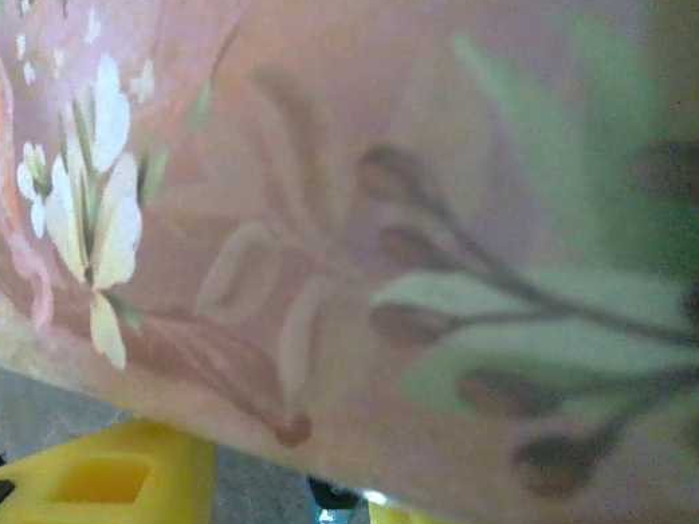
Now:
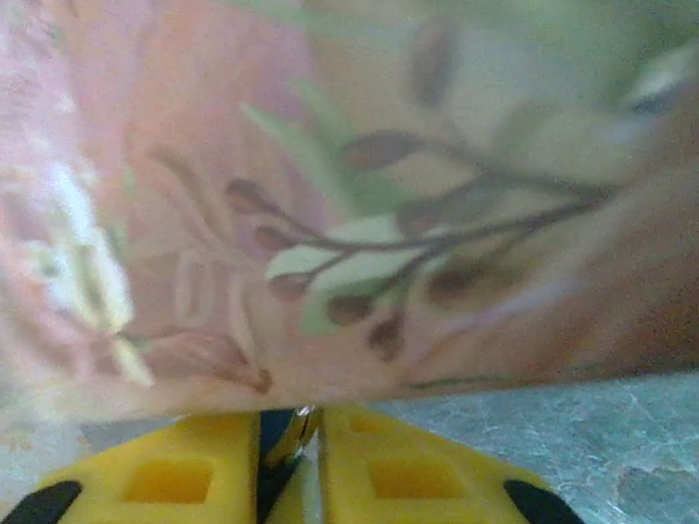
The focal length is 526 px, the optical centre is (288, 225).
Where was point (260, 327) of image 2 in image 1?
moved
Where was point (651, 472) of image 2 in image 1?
out of view
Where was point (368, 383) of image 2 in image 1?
moved
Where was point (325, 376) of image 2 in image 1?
moved
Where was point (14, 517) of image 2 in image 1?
on the gripper
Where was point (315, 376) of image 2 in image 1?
moved
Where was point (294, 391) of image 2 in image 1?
moved
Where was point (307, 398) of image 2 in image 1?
moved
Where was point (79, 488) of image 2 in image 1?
on the gripper
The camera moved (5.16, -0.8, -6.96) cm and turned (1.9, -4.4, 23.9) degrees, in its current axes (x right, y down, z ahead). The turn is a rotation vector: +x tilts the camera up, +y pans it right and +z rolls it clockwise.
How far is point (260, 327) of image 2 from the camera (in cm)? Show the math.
Match in image 1: it moved, so can't triangulate
Depth ≈ 6.6 cm
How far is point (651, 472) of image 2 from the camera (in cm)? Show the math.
Match in image 1: out of view, so can't triangulate
Depth ≈ 13.1 cm
